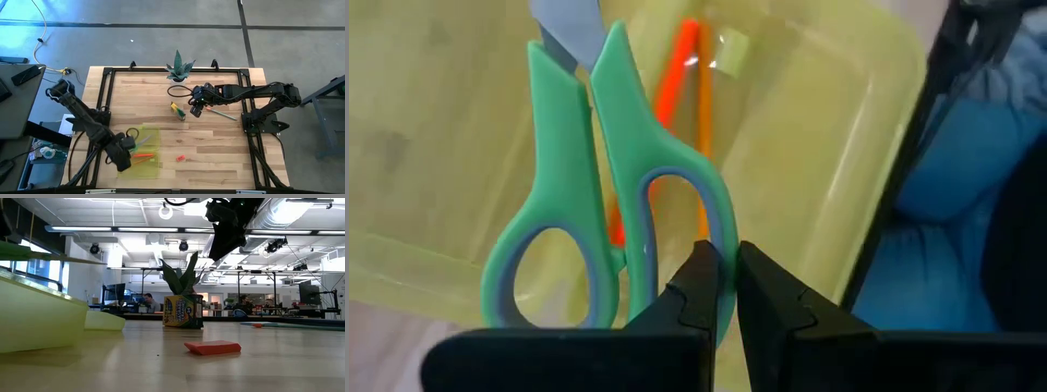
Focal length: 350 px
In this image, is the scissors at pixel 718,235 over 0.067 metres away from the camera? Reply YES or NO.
YES
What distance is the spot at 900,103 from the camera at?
0.263 metres
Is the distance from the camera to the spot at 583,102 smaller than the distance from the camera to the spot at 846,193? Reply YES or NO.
YES
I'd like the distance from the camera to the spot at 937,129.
0.274 metres
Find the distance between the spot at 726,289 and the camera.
0.097 metres
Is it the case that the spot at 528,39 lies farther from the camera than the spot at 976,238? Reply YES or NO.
NO
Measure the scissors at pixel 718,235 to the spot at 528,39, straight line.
0.152 metres
